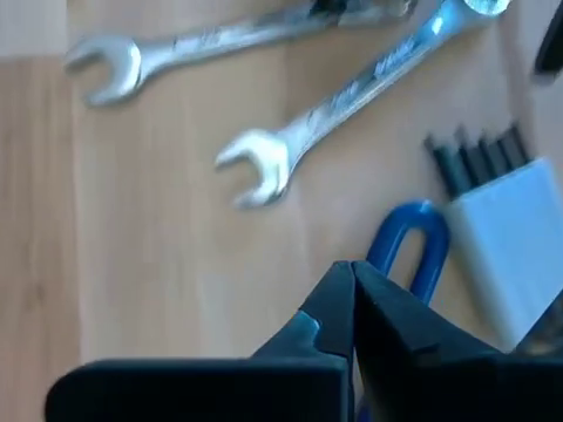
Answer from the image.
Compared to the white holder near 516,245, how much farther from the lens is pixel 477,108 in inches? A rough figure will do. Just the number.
1
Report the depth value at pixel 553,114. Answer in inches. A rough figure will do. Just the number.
6
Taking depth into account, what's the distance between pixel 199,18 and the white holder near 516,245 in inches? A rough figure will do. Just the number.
6
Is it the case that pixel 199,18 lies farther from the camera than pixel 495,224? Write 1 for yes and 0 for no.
1
